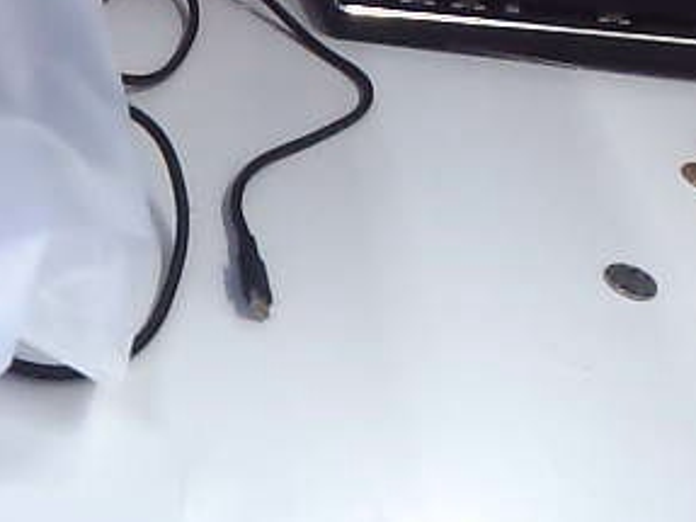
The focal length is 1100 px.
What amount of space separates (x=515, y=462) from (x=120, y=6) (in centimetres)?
26.5

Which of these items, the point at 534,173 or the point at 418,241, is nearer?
the point at 418,241

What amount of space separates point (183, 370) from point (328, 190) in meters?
0.112

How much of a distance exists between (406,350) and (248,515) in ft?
0.281

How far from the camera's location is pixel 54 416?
276 millimetres

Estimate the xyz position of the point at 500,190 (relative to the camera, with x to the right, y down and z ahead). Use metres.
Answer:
(0.057, -0.026, 0.421)

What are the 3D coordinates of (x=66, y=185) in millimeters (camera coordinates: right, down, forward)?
(-82, -22, 319)

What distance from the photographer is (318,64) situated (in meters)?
0.466

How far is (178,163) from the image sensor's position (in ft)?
1.205

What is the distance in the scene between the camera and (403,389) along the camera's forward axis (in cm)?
31.8

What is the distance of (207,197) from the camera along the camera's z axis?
1.209ft

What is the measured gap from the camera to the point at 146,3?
469 mm

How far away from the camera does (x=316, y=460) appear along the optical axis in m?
0.287

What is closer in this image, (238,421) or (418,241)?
(238,421)

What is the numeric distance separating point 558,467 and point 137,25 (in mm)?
254

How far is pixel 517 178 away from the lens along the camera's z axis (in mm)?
431

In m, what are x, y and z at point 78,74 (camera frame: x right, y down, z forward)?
(-0.083, -0.057, 0.341)

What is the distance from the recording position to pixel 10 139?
324 millimetres

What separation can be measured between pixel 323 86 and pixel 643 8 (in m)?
0.159

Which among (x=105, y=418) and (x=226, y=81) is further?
(x=226, y=81)

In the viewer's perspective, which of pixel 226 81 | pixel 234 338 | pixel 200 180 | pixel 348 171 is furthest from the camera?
pixel 226 81

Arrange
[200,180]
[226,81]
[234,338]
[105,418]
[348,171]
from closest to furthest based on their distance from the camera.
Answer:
[105,418] → [234,338] → [200,180] → [348,171] → [226,81]

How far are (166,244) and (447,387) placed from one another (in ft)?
0.323
